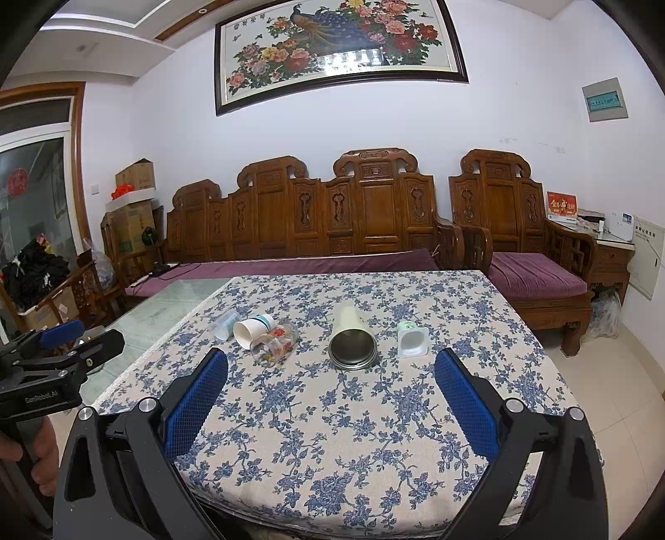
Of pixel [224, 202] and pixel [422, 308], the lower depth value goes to pixel [422, 308].
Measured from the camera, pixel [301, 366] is 0.5 metres away.
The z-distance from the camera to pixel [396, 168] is 1.4 metres.
